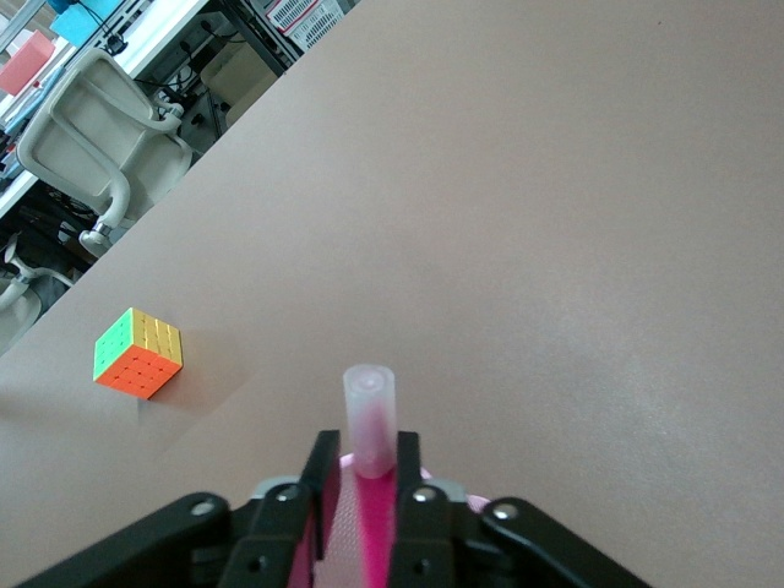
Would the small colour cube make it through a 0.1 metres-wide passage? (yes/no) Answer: yes
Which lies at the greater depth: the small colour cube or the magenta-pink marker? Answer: the small colour cube
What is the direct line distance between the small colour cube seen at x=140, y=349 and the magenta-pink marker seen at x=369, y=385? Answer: 0.405 metres
